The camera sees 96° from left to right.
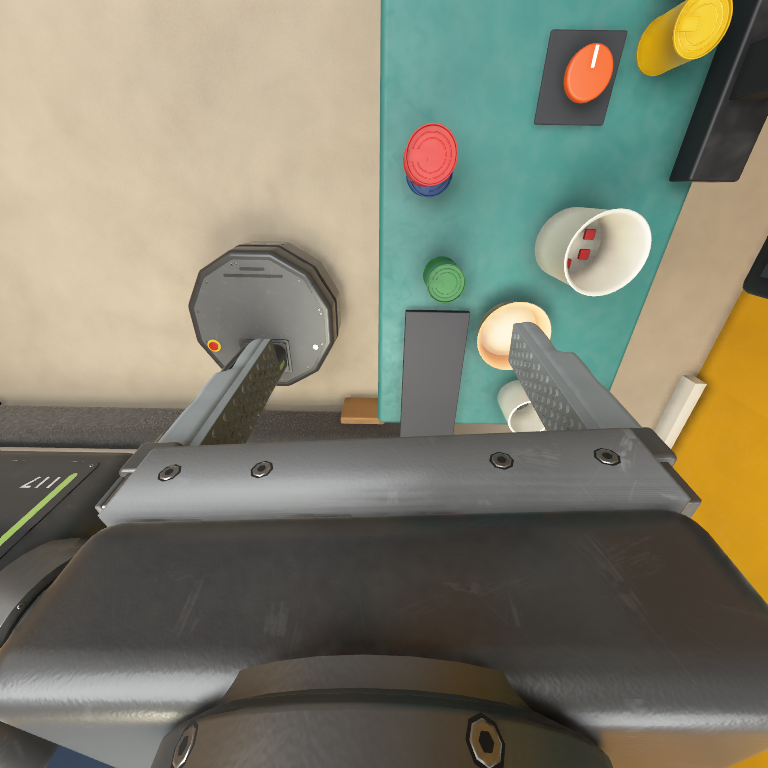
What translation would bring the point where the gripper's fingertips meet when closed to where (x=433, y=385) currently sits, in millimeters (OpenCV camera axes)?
(108, 20, 606)

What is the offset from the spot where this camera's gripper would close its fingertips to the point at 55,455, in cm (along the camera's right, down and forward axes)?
(-40.5, 10.4, 25.5)

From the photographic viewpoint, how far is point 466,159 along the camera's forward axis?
0.572 meters

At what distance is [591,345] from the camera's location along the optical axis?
73.3cm

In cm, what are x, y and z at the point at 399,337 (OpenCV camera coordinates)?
(3.3, -9.9, 72.9)

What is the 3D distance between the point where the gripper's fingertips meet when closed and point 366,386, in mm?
1484

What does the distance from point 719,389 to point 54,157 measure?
2.754 metres

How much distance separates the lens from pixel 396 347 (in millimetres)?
741

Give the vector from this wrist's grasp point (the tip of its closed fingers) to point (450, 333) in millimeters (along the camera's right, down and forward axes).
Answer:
(134, -88, 545)

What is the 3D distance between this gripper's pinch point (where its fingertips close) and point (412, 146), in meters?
0.400

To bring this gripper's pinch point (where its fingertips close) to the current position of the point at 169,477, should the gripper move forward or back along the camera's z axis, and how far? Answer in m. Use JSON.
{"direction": "back", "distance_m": 0.090}

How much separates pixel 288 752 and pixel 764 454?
1.955m

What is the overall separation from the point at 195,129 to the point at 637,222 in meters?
1.355

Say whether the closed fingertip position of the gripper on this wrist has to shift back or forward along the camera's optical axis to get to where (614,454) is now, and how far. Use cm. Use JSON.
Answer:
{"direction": "back", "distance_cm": 9.4}

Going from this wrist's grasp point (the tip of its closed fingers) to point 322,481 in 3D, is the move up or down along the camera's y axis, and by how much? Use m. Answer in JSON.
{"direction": "down", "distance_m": 0.036}

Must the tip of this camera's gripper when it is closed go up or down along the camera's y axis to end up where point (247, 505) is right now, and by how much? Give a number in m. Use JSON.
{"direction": "down", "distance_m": 0.040}

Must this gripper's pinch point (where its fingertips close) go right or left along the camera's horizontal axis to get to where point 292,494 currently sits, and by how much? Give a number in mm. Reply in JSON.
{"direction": "left", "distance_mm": 21}

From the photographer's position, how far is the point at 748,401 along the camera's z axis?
4.490 feet

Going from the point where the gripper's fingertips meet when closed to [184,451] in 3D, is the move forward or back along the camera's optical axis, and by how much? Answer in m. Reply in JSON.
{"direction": "back", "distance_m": 0.083}

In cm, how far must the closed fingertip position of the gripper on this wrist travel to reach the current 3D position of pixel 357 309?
133.4
